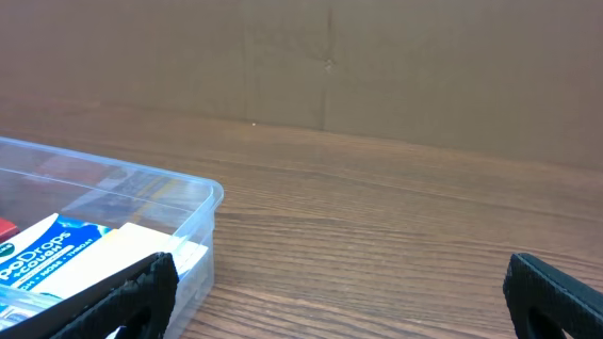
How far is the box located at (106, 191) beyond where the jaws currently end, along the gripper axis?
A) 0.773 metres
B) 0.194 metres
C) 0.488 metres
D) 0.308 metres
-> B) 0.194 metres
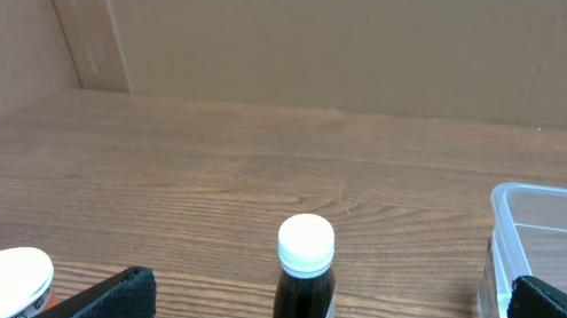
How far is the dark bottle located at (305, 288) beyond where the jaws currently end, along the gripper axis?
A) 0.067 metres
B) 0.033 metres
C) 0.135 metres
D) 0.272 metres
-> A) 0.067 metres
